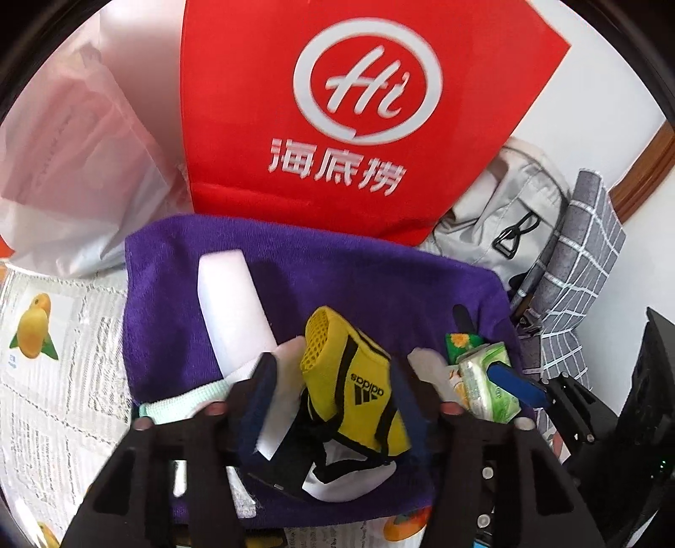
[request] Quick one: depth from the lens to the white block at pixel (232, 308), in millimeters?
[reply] ~137 mm
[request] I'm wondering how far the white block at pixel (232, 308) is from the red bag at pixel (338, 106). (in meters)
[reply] ~0.133 m
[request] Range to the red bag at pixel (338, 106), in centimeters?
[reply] ~12.3 cm
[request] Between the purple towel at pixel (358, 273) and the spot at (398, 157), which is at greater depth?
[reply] the purple towel at pixel (358, 273)
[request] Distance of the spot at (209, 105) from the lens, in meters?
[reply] ~0.114 m
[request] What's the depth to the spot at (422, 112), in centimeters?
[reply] ~12.4 cm
